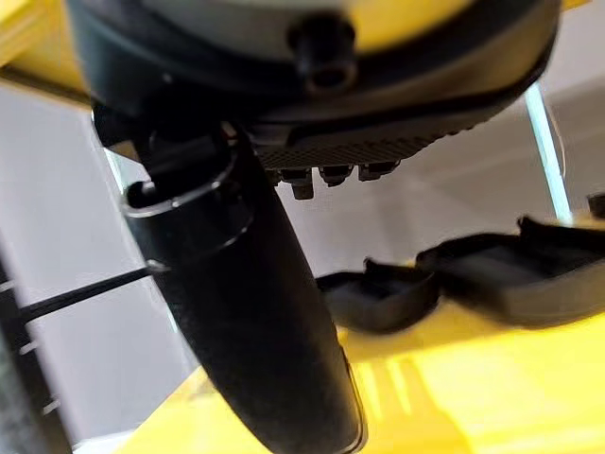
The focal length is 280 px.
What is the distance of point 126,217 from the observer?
54mm

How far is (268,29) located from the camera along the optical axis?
45mm

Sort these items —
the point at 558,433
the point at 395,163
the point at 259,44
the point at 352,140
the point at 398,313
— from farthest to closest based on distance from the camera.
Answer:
the point at 398,313 → the point at 558,433 → the point at 395,163 → the point at 352,140 → the point at 259,44

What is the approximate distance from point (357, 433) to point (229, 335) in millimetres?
57

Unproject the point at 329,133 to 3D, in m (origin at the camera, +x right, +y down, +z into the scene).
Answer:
(0.006, -0.023, 0.062)

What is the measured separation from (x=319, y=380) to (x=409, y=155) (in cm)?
6.7

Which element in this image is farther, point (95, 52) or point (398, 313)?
point (398, 313)

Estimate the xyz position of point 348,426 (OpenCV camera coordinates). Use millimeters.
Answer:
(14, 54, 82)

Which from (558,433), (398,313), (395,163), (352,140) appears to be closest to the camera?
(352,140)

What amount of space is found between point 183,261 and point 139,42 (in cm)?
3.7

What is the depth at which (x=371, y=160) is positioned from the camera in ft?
0.272

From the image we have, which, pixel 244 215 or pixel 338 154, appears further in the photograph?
pixel 338 154

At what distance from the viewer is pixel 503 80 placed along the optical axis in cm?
6.0

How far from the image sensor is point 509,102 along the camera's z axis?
0.066 meters

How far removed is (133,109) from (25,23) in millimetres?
259

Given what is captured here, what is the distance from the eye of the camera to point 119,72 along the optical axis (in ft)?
0.159

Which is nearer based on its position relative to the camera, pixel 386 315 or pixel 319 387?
pixel 319 387

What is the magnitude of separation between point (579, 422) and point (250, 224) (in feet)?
0.684

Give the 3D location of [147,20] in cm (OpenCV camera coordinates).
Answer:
(-2.3, -3.3, 4.3)

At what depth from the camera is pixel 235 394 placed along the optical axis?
0.217ft

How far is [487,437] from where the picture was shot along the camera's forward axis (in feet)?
0.516

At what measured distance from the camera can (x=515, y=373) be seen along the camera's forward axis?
193 millimetres
